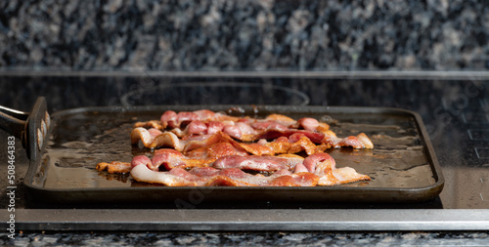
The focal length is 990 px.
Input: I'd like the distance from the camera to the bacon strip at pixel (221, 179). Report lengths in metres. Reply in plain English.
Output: In this image, the depth of the bacon strip at pixel (221, 179) is roughly 0.614 m.
